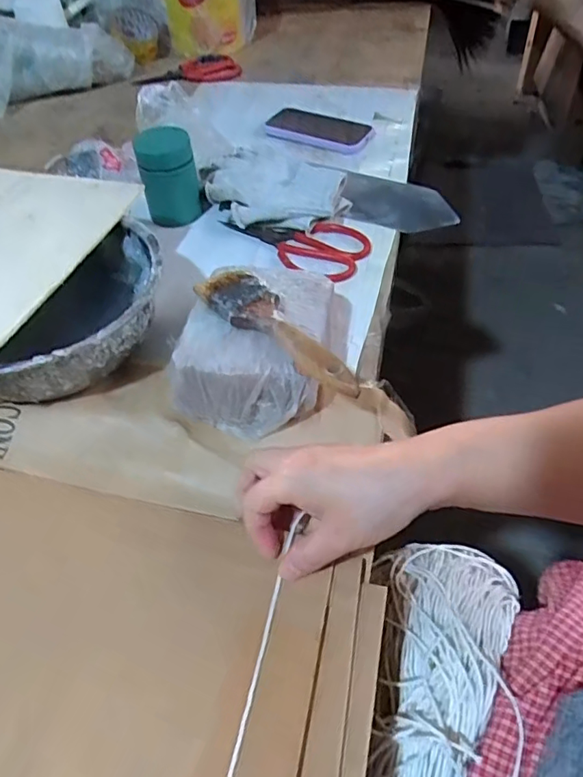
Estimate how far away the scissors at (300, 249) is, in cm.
60.0
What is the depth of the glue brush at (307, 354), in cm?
41.1
